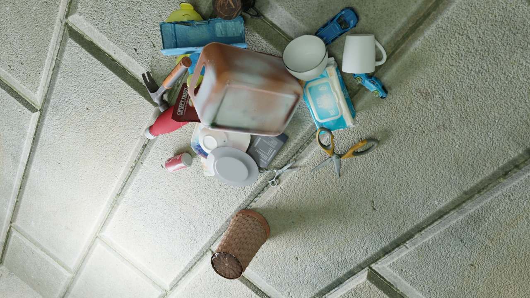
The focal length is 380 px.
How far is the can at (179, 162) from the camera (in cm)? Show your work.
Edges: (164, 166), (192, 158)
Real span across the view ≈ 10.6 cm
Span in the image = √((192 − 164)² + (166 − 158)²) = 29 px
Distance = focal length × real span ÷ span in the image = 380 × 10.6 ÷ 29 = 138.9 cm
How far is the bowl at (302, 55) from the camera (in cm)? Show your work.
Edges: (305, 34), (305, 81)
Real span across the view ≈ 11.9 cm
Span in the image = 81 − 34 = 47 px
Distance = focal length × real span ÷ span in the image = 380 × 11.9 ÷ 47 = 96.2 cm
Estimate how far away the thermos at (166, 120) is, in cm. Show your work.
Edges: (144, 134), (188, 122)
Real span across the view ≈ 15.2 cm
Span in the image = √((188 − 144)² + (134 − 122)²) = 46 px
Distance = focal length × real span ÷ span in the image = 380 × 15.2 ÷ 46 = 125.6 cm
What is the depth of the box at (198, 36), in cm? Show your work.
Edges: (161, 39), (244, 33)
Real span across the view ≈ 22.1 cm
Span in the image = √((244 − 161)² + (39 − 33)²) = 83 px
Distance = focal length × real span ÷ span in the image = 380 × 22.1 ÷ 83 = 101.2 cm
